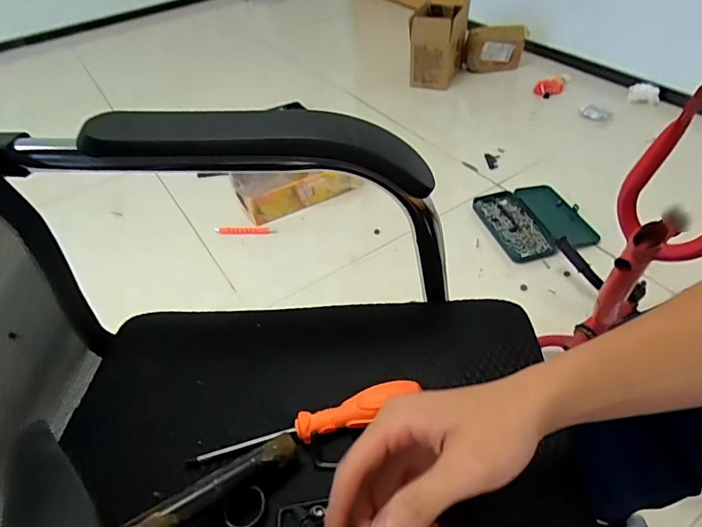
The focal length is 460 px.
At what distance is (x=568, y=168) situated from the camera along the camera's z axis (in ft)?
4.696

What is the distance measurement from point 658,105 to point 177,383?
5.722 ft

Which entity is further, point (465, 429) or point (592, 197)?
point (592, 197)

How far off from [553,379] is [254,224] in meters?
1.084

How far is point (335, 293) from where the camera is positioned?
1.131m

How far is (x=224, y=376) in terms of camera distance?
0.431 m

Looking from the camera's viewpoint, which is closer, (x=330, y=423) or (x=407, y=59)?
(x=330, y=423)

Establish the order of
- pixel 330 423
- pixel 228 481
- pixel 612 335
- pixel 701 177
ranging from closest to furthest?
pixel 612 335 → pixel 228 481 → pixel 330 423 → pixel 701 177

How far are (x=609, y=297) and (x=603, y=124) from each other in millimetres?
1060

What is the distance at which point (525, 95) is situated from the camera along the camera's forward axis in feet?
5.935

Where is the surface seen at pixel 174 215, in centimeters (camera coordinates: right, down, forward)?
(-50.1, -13.7, 129.8)

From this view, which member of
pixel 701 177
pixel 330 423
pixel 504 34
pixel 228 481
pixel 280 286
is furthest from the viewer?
pixel 504 34

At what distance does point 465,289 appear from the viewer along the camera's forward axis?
3.552 ft

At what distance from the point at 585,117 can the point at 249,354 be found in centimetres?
150.4

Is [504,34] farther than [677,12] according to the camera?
Yes

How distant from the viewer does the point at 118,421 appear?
0.417m

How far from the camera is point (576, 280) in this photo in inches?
41.36

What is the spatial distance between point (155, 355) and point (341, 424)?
202mm

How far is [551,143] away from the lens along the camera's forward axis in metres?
1.472

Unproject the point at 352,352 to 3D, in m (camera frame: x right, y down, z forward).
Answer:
(0.002, 0.085, 0.433)

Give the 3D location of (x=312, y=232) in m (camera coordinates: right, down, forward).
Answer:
(-0.104, -0.083, 1.225)

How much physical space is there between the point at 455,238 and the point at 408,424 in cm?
97.2

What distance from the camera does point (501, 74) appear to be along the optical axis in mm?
1806
